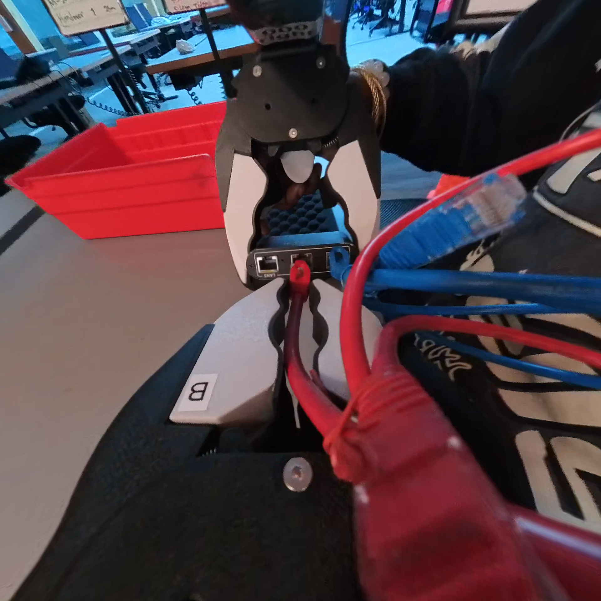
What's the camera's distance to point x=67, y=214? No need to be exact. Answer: Its depth is about 36 cm.
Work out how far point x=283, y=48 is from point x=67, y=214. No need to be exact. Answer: Straight line: 38 cm.
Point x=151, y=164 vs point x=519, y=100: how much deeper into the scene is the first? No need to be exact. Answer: That's about 6 cm.
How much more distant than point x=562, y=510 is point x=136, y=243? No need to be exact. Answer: Point x=136, y=243 is farther by 25 cm.
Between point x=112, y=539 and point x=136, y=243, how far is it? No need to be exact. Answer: Around 41 cm.
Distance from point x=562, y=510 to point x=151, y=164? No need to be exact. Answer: About 42 cm.
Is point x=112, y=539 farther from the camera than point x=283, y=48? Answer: No.
